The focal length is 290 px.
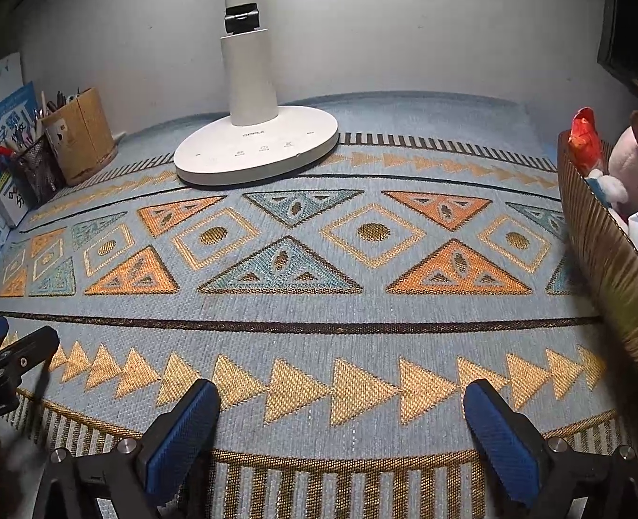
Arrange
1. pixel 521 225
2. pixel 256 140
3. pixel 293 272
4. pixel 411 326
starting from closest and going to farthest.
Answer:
pixel 411 326
pixel 293 272
pixel 521 225
pixel 256 140

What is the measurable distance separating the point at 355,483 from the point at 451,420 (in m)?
0.046

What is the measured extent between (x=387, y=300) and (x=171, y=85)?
1.271ft

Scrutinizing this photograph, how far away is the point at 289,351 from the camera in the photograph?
0.123 meters

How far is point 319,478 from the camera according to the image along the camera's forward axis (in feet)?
0.278

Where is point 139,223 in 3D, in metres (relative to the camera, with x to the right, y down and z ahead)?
(-0.146, -0.034, 0.204)

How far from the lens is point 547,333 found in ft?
0.383

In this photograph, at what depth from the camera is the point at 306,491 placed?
0.267 feet

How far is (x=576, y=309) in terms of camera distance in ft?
0.405

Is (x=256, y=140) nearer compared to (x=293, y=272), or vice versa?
(x=293, y=272)

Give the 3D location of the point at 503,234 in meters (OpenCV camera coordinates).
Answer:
(0.125, -0.021, 0.170)

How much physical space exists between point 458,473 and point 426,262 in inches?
4.36

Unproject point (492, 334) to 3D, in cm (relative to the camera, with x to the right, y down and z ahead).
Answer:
(8.5, 3.5, 12.0)

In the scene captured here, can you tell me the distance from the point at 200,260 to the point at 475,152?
272mm

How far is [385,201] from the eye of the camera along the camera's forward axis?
0.194 meters

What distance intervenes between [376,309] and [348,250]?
4.2cm

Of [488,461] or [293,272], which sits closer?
[488,461]

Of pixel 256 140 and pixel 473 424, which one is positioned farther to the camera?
pixel 256 140

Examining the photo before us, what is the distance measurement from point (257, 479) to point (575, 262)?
23.7 centimetres

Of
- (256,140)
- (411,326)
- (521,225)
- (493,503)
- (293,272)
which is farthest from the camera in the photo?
(256,140)

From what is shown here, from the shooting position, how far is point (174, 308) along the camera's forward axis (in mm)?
144

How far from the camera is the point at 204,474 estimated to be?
0.086 meters

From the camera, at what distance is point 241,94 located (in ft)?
0.819
